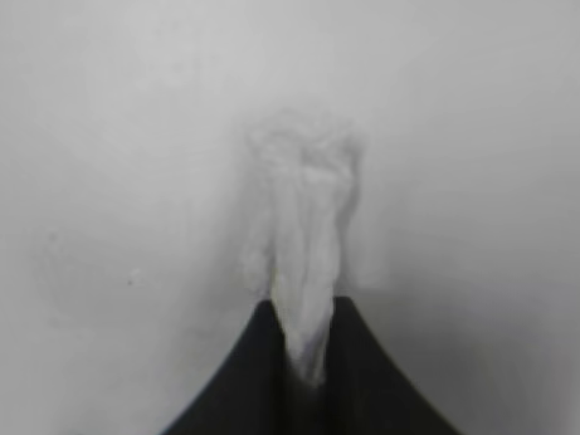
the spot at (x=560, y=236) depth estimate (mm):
121
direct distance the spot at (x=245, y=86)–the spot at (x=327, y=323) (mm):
47
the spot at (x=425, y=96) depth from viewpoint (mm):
119
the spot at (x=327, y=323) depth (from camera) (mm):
109
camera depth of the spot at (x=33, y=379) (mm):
126
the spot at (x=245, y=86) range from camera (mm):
119
